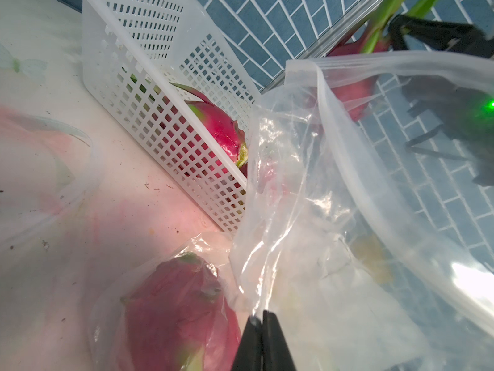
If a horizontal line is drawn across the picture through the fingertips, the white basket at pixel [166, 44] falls above it.
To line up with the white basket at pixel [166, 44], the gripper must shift left.
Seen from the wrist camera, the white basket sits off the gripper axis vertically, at 15 cm up.
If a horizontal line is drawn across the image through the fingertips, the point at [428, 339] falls below it.
